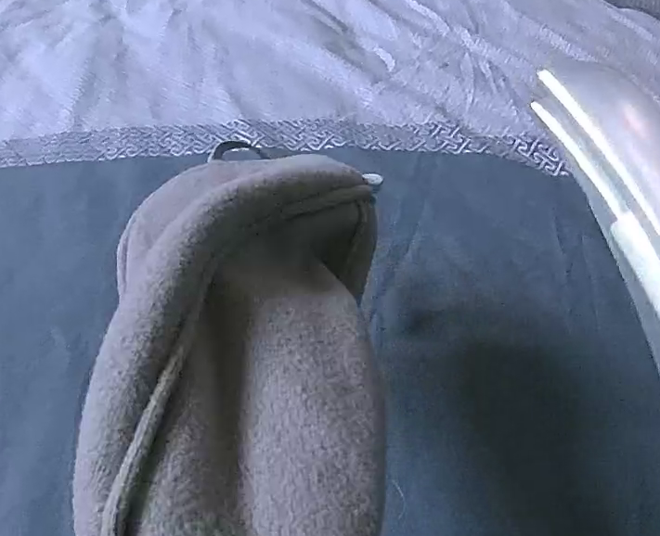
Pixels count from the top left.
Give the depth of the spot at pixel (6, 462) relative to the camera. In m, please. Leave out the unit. 0.165
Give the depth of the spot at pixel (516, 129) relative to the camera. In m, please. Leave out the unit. 0.317
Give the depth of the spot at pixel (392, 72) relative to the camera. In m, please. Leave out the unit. 0.351
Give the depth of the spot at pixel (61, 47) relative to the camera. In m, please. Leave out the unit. 0.382
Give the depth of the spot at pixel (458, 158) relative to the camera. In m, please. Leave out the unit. 0.293
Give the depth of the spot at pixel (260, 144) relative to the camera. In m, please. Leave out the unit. 0.288
